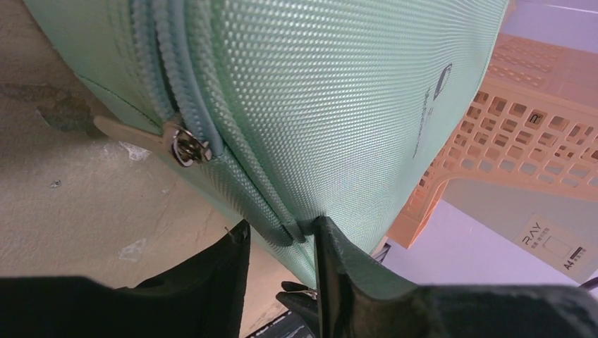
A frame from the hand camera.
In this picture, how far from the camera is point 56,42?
About 4.0 inches.
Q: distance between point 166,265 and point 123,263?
About 1.3 inches, straight-line.
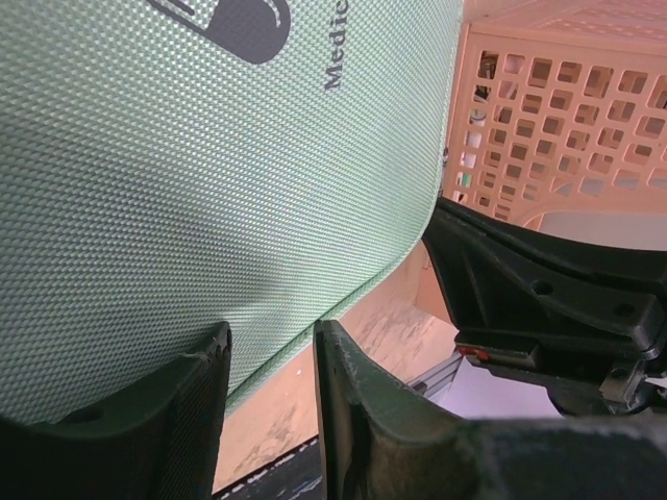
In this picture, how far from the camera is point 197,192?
About 4.3 inches.
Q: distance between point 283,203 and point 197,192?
About 1.3 inches, straight-line.
